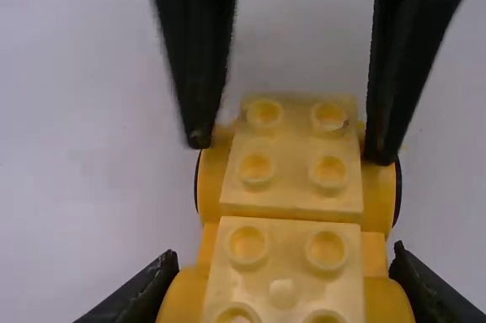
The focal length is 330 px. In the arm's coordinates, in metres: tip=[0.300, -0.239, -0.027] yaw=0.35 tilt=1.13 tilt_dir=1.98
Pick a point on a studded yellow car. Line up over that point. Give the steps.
Studded yellow car: at (291, 167)
Going straight down, the gripper lands at: (278, 271)
Offset right in the picture ≈ 0.007 m
Offset up in the picture ≈ 0.017 m
Picture right, in the arm's axes = (cos(yaw), sin(yaw)) = (cos(0.35), sin(0.35)) = (0.939, 0.343)
Picture up, in the arm's axes = (-sin(yaw), cos(yaw)) = (-0.343, 0.939)
Move = offset right × picture right + offset up × picture up = 0.007 × (0.939, 0.343) + 0.017 × (-0.343, 0.939) = (0.001, 0.018) m
Goal = tip + move = (0.300, -0.239) + (0.001, 0.018) = (0.301, -0.221) m
Distance to move = √(0.001² + 0.018²) = 0.018 m
Lined up to begin with (within 0.02 m)? 0.018 < 0.02, so yes
